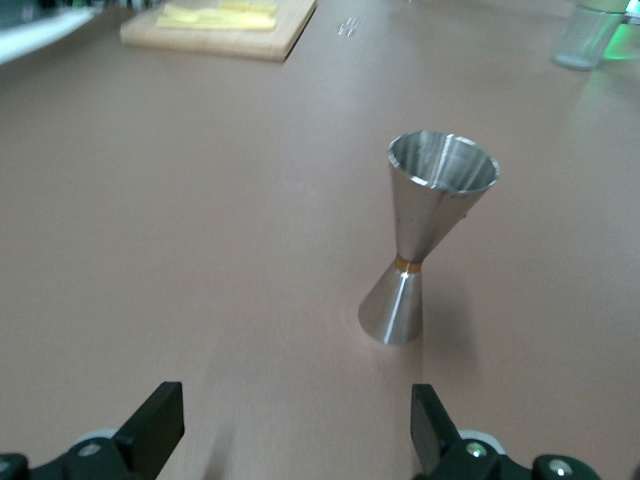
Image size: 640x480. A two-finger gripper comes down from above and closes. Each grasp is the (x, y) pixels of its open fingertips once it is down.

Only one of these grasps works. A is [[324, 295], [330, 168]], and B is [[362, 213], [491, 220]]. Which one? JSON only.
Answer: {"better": "B", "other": "misses"}

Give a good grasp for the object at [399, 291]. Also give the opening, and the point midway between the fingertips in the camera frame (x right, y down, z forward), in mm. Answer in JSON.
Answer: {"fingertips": [[356, 191], [500, 234]], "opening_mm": 69, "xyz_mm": [48, -15, 184]}

